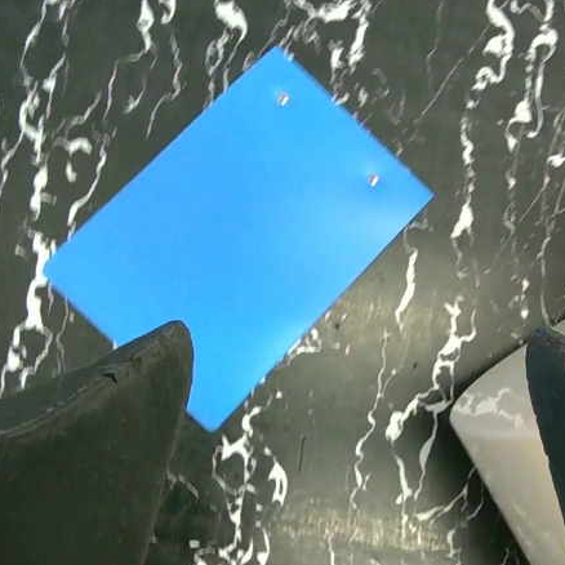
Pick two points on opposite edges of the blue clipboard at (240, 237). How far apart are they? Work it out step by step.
True span ≈ 16.0 cm
Opposite edges: (157, 158), (322, 314)
Span in pixels = √((322 - 157)² + (314 - 158)²) = 227 px
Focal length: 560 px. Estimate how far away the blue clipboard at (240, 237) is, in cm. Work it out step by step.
Depth = focal length · true span / span in pixels = 560 · 16.0 / 227 = 39.5 cm
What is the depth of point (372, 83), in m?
0.440
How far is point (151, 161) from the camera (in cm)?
39.2
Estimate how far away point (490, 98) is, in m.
0.456
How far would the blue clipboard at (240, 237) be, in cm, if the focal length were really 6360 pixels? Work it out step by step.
Depth = focal length · true span / span in pixels = 6360 · 16.0 / 227 = 448.3 cm
